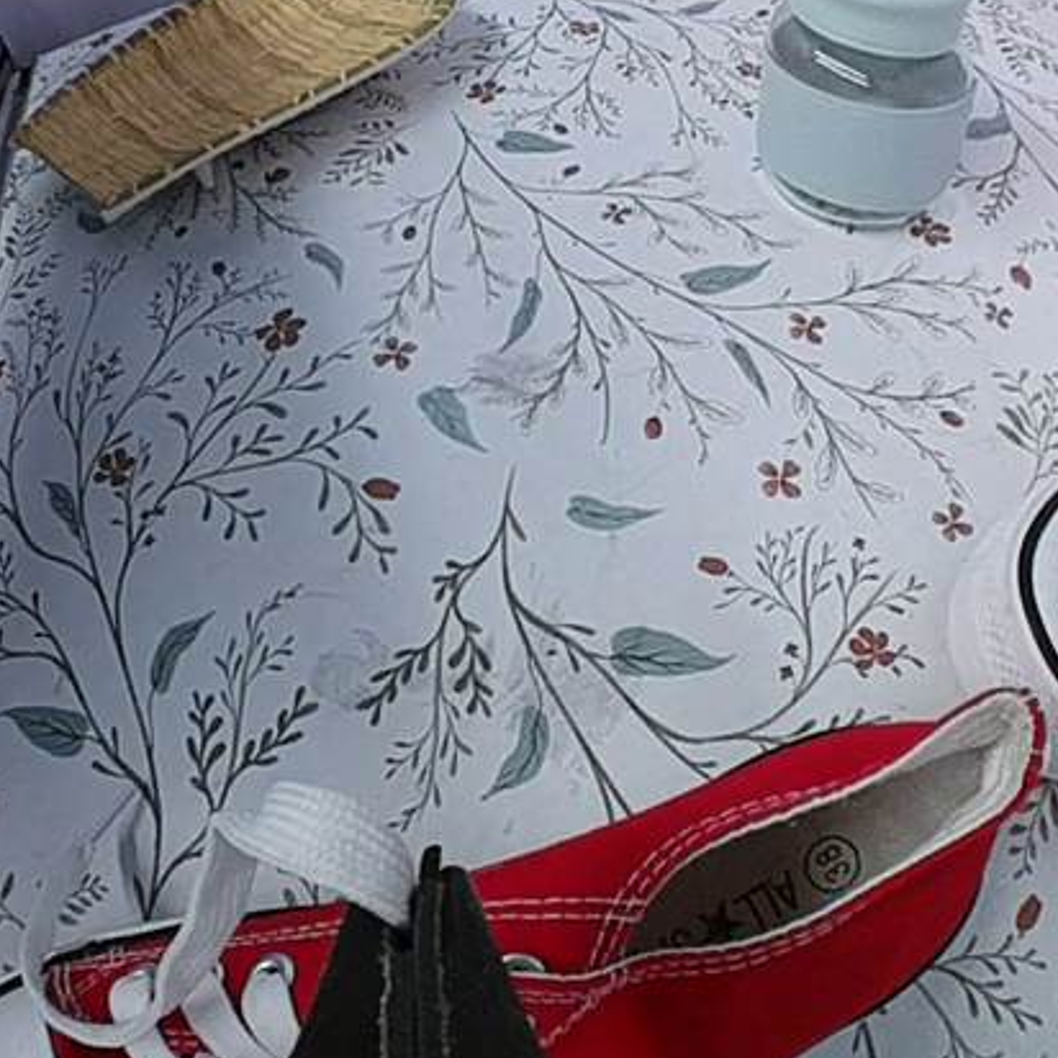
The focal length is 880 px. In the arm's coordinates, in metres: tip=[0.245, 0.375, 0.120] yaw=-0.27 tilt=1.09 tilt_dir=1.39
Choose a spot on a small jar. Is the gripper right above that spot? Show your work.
Small jar: at (866, 75)
Where the gripper would land: (499, 958)
Offset right in the image ≈ 0.150 m
Offset up in the image ≈ 0.228 m
Image right, in the arm's axes = (cos(yaw), sin(yaw)) = (cos(-0.27), sin(-0.27)) = (0.964, -0.267)
Image up, in the arm's axes = (-sin(yaw), cos(yaw)) = (0.267, 0.964)
Move = offset right × image right + offset up × image up = 0.150 × (0.964, -0.267) + 0.228 × (0.267, 0.964) = (0.205, 0.180) m
New position = tip + move = (0.245, 0.375) + (0.205, 0.180) = (0.450, 0.555) m
Length of the move = √(0.205² + 0.180²) = 0.273 m
Lined up (within 0.02 m)? 0.273 ≥ 0.02, so no
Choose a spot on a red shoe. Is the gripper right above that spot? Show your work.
Red shoe: at (792, 889)
Where the gripper would land: (499, 958)
Offset right in the image ≈ 0.066 m
Offset up in the image ≈ 0.006 m
Image right, in the arm's axes = (cos(yaw), sin(yaw)) = (cos(-0.27), sin(-0.27)) = (0.964, -0.267)
Image up, in the arm's axes = (-sin(yaw), cos(yaw)) = (0.267, 0.964)
Move = offset right × image right + offset up × image up = 0.066 × (0.964, -0.267) + 0.006 × (0.267, 0.964) = (0.065, -0.012) m
New position = tip + move = (0.245, 0.375) + (0.065, -0.012) = (0.310, 0.363) m
Length of the move = √(0.065² + (-0.012)²) = 0.066 m
Lined up (within 0.02 m)? 0.066 ≥ 0.02, so no
